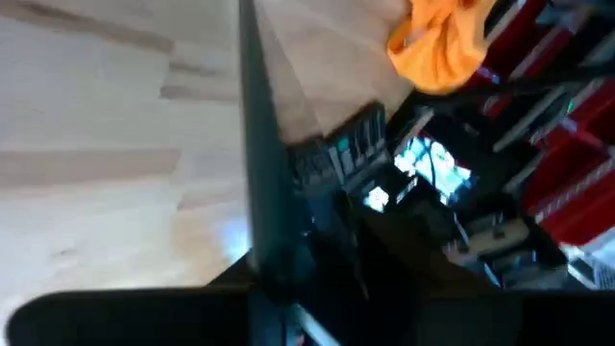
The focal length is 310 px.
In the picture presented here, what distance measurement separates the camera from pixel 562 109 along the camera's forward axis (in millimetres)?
746

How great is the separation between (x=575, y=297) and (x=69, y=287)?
1.212ft

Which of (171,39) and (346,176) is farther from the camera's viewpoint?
(346,176)

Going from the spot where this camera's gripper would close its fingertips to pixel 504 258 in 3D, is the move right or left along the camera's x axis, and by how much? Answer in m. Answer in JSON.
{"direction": "right", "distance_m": 0.097}

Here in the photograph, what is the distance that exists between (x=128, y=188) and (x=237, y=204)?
0.504ft

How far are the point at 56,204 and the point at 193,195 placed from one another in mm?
117

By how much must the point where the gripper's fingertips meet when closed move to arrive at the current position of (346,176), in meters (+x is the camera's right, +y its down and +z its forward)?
(0.049, -0.014, 0.379)

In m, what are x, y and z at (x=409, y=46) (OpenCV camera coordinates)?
(0.107, -0.134, 0.327)

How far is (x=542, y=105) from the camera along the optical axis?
1.984ft

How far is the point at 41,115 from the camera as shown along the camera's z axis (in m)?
0.17

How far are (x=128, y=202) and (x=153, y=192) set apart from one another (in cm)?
2.1

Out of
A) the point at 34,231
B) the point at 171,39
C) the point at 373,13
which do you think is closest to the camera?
the point at 171,39

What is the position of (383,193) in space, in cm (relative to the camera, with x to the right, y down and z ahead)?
(13.8, 3.7, 56.9)

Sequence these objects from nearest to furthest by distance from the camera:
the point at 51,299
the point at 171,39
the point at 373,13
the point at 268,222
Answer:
1. the point at 51,299
2. the point at 268,222
3. the point at 171,39
4. the point at 373,13

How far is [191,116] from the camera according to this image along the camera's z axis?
241 millimetres

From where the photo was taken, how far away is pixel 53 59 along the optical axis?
15.5 cm

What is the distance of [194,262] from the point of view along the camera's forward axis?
0.42 m

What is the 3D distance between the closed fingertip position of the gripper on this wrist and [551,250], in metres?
0.13

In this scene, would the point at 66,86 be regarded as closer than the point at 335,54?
Yes

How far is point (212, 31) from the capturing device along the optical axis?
0.20 metres

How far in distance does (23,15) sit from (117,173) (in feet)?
0.39

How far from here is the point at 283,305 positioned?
6.6 cm

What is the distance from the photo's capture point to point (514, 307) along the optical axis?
3.7cm

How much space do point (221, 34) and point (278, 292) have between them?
0.20 m

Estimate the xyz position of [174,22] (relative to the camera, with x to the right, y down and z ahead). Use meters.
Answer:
(-0.079, -0.089, 0.182)

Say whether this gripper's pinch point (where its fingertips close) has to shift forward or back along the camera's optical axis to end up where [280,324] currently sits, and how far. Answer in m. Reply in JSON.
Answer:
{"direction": "back", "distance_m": 0.045}

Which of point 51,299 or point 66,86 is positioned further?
point 66,86
